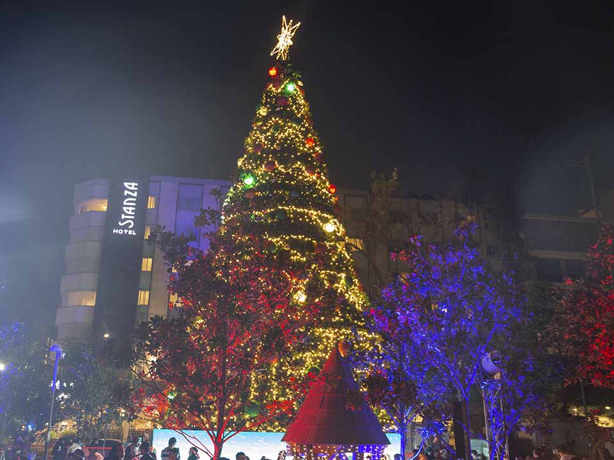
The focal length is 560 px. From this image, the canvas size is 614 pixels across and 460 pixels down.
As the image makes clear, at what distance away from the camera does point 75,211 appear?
61272mm

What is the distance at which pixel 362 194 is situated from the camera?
51.8m

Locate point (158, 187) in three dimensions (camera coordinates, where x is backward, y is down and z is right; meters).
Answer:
(-57.63, -4.38, -15.40)

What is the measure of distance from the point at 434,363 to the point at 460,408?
499 centimetres

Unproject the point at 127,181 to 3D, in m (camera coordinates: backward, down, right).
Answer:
(-57.81, -5.01, -18.71)

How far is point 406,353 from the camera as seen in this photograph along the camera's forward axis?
1778 cm

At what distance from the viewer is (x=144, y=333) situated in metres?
11.2

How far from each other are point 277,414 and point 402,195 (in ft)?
136

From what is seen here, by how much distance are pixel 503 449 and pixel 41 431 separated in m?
41.5

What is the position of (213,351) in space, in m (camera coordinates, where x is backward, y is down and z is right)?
(-11.96, 2.60, -2.02)

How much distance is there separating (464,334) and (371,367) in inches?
182

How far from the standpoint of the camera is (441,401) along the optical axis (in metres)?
19.3

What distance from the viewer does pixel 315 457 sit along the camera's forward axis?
842 centimetres

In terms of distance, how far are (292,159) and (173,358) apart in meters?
9.70

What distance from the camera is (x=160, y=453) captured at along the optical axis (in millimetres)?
14526

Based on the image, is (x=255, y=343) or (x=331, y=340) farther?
(x=331, y=340)

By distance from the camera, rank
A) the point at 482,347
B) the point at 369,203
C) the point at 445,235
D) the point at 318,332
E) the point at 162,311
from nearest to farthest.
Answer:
the point at 482,347, the point at 318,332, the point at 369,203, the point at 445,235, the point at 162,311

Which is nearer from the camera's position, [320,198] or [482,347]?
[482,347]

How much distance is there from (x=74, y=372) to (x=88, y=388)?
10.1 ft

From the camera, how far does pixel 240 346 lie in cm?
1219

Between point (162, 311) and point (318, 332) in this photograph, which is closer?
point (318, 332)

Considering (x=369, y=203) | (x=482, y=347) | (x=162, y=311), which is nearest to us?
(x=482, y=347)

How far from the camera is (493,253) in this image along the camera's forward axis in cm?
2634
